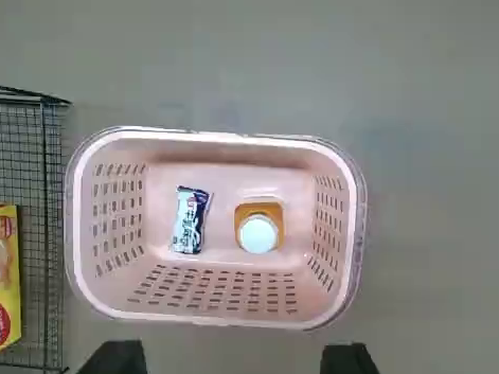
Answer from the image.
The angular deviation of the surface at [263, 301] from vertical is 4 degrees.
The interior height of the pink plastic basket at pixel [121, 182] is 17.0 cm.
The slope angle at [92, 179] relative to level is 86 degrees.
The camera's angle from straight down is 4 degrees.
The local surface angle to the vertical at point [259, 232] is 81 degrees.
